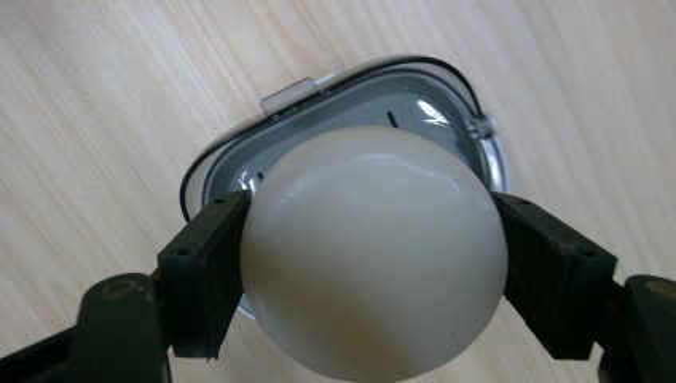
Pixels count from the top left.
> Compute the depth of the small oval container at pixel <434, 99> in camera coordinates. Use a full sentence.
The distance from the camera to the small oval container at pixel <434, 99> is 17.3 centimetres.
> Which is further off, pixel <62, 323> or pixel <279, 304>? Use a full sentence.
In terms of distance to the camera, between pixel <62, 323> and pixel <279, 304> the larger belongs to pixel <62, 323>.
> Report the depth value at pixel <354, 195>. Use a full sentence.
From where the picture was taken, pixel <354, 195> is about 7.5 centimetres away.
